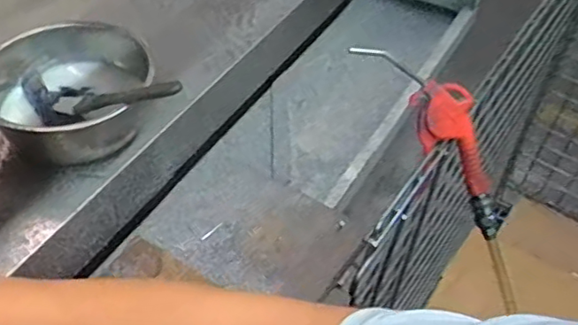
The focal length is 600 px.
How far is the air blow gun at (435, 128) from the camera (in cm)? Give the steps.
Edge pixels: (353, 47), (494, 239)
Real size ≈ 26.0 cm
Apparent size = √((494 - 353)² + (239 - 47)²) = 238 px
Distance = focal length · real size / apparent size = 600 · 26.0 / 238 = 65.5 cm
